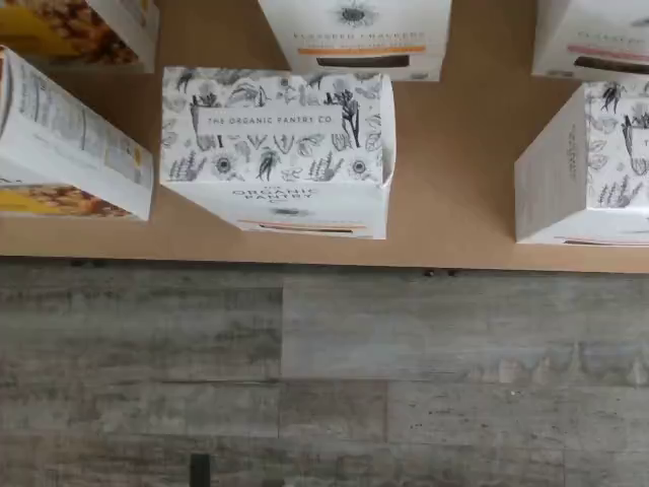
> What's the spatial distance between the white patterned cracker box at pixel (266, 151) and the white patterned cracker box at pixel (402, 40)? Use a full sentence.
In the real scene, the white patterned cracker box at pixel (266, 151) and the white patterned cracker box at pixel (402, 40) are separated by 0.17 metres, point to point.
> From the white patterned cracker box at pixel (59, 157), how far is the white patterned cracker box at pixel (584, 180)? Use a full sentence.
A string stretched from the white patterned cracker box at pixel (59, 157) to the white patterned cracker box at pixel (584, 180) would measure 0.30 metres.
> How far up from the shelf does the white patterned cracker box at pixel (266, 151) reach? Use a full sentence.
In this pose, the height of the white patterned cracker box at pixel (266, 151) is 0.19 metres.
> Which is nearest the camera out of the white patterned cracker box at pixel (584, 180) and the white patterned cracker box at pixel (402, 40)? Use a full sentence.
Between the white patterned cracker box at pixel (584, 180) and the white patterned cracker box at pixel (402, 40), the one that comes first in depth is the white patterned cracker box at pixel (584, 180).
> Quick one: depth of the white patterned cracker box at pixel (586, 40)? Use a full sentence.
The photo places the white patterned cracker box at pixel (586, 40) at a depth of 0.42 metres.
